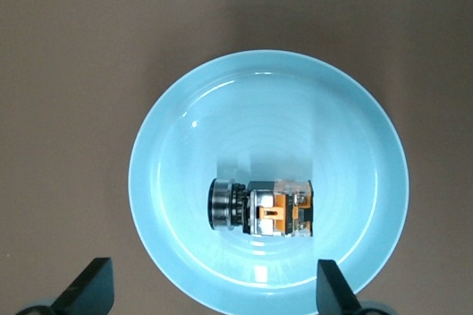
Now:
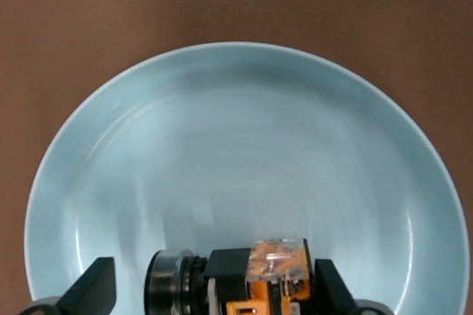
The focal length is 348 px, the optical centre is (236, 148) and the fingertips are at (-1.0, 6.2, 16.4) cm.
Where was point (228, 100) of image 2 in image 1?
[266, 87]
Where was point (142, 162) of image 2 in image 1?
[207, 122]
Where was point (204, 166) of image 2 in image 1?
[247, 128]
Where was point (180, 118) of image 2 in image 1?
[233, 96]
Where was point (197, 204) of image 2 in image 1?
[240, 152]
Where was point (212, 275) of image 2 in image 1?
[252, 190]
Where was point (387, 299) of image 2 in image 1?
[358, 224]
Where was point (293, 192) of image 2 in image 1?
[304, 149]
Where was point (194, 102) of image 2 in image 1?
[244, 86]
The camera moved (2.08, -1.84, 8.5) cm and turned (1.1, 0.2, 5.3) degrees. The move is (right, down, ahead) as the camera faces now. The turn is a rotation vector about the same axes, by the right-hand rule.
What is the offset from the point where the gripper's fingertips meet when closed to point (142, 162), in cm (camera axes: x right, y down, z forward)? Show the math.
Same point in image 1: (207, 122)
Lens distortion: small
With the camera's turn undone = (207, 122) rotated by (-1.1, -0.2, -5.3) degrees = (204, 132)
Disparity in x = 204 − 142 = 62 px
Pixels from centre = 204 − 236 = -32 px
Depth = (focal length × move right − pixels from centre × move ahead) ÷ disparity = (348 × 2.08 − (-32) × 8.5) ÷ 62 = (723.84 − (-272)) ÷ 62 = 995.84 ÷ 62 = 16.1 cm
Right of the camera = (x − centre x) × depth ÷ focal length = (142 − 236) × 16.1 ÷ 348 = -4.3 cm
Down from the camera = (y − centre y) × depth ÷ focal length = (162 − 148) × 16.1 ÷ 348 = 0.6 cm
From the fingertips = (right, down, depth) − fingertips = (-4.3, 0.6, 16.1) − (-1.0, 6.2, 16.4) = (-3.3, -5.6, -0.3) cm
If I closed now, would that point be between the fingertips? no
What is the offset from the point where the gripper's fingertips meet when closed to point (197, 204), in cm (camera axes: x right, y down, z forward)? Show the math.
Same point in image 1: (240, 152)
Lens distortion: small
With the camera's turn undone = (240, 152) rotated by (-1.1, -0.2, -5.3) degrees = (239, 158)
Disparity in y = 158 − 204 = -46 px
Pixels from centre = 158 − 148 = 10 px
Depth = (focal length × move down − pixels from centre × move ahead) ÷ disparity = (348 × (-1.84) − 10 × 8.5) ÷ (-46) = (-640.32 − 85) ÷ (-46) = -725.32 ÷ (-46) = 15.8 cm
Right of the camera = (x − centre x) × depth ÷ focal length = (197 − 236) × 15.8 ÷ 348 = -1.8 cm
Down from the camera = (y − centre y) × depth ÷ focal length = (204 − 148) × 15.8 ÷ 348 = 2.5 cm
From the fingertips = (right, down, depth) − fingertips = (-1.8, 2.5, 15.8) − (-1.0, 6.2, 16.4) = (-0.8, -3.7, -0.6) cm
If I closed now, would that point be between the fingertips? no
